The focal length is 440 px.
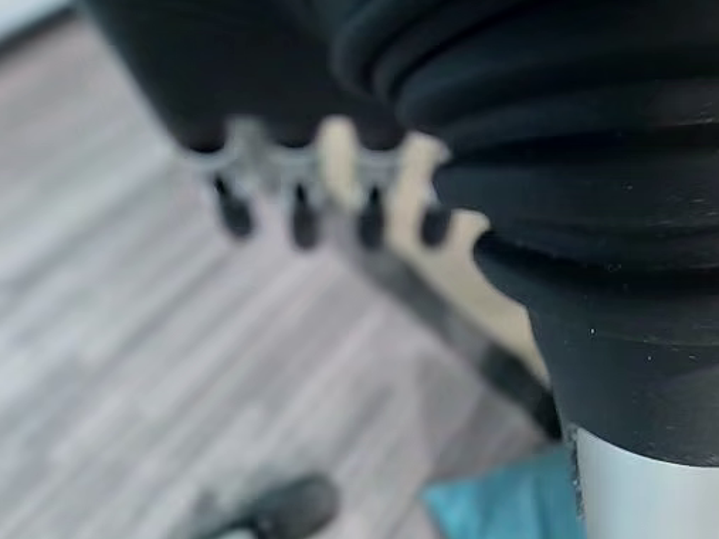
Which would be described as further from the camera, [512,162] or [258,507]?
[258,507]

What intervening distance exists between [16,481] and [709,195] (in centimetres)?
66.3

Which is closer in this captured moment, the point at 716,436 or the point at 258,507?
the point at 716,436

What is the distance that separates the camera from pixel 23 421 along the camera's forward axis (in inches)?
20.30

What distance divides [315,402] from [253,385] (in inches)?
3.33

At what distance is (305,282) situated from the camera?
2.093 feet

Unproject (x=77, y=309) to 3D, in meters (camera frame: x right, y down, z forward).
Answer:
(-0.372, 0.054, 0.584)

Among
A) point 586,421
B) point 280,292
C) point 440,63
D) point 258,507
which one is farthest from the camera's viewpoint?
point 280,292

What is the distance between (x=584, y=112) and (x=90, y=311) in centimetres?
65.5

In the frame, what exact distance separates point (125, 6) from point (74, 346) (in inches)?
23.78

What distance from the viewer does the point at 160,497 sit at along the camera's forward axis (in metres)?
0.496

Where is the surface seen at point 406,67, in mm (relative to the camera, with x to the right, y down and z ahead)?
(7, -32, 75)

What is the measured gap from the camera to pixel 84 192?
0.657 m

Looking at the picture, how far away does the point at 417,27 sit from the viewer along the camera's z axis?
0.226 feet

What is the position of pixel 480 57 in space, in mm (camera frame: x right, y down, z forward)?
(17, -30, 67)

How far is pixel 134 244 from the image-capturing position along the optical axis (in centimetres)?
63.5

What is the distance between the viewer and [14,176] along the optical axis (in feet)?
2.139

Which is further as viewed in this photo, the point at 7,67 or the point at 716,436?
the point at 7,67

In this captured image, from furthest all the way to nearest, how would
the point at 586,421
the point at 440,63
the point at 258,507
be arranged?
1. the point at 258,507
2. the point at 586,421
3. the point at 440,63

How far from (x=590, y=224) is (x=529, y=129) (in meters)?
0.017

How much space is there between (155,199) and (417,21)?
67.7 centimetres

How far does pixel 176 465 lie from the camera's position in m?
0.512

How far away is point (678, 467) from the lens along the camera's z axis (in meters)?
0.088
